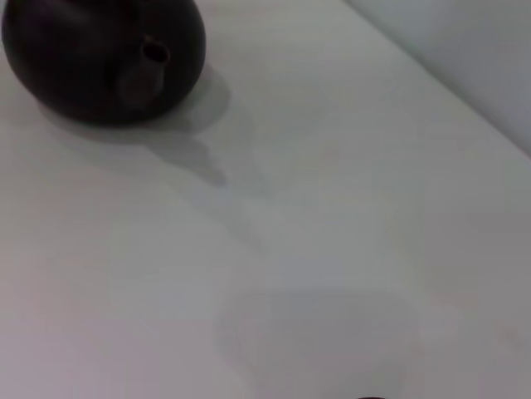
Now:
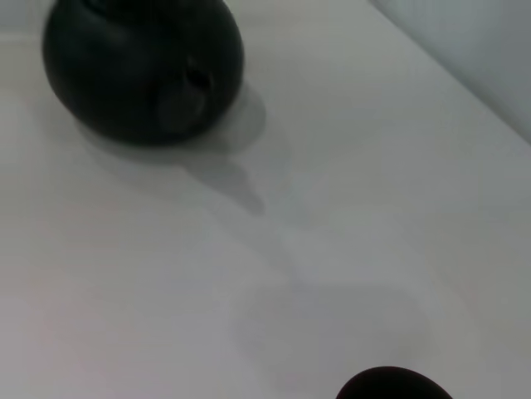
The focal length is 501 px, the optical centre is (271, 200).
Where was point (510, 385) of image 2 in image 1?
[463, 342]
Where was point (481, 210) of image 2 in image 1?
[438, 182]
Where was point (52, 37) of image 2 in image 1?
[11, 18]
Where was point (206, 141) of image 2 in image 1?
[169, 122]
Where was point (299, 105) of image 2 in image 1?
[262, 87]
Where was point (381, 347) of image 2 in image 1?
[339, 310]
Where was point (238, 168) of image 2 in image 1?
[201, 147]
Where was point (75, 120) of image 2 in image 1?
[37, 103]
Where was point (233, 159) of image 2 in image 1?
[196, 138]
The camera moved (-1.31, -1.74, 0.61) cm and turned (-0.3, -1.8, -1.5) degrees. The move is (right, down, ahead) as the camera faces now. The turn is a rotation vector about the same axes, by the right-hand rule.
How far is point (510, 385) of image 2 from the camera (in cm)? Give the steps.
Same point in image 1: (463, 342)
Lens distortion: small
With the camera's turn undone = (463, 342) rotated by (0.3, 1.8, 1.5) degrees = (477, 346)
Shift in y = 346 − 385 = -39 px
Pixels from centre = 346 − 200 = 146 px
Depth = (focal length × move down − pixels from centre × move ahead) / shift = (501 × (-1.74) − 146 × 0.61) / (-39) = (-871.74 − 89.06) / (-39) = -960.8 / (-39) = 24.6 cm
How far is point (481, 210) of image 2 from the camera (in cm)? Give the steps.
Same point in image 1: (438, 182)
Lens distortion: small
With the camera's turn undone = (438, 182) rotated by (0.3, 1.8, 1.5) degrees = (456, 184)
Shift in y = 184 − 210 = -26 px
Pixels from centre = 184 − 200 = -16 px
Depth = (focal length × move down − pixels from centre × move ahead) / shift = (501 × (-1.74) − (-16) × 0.61) / (-26) = (-871.74 − (-9.76)) / (-26) = -861.98 / (-26) = 33.2 cm
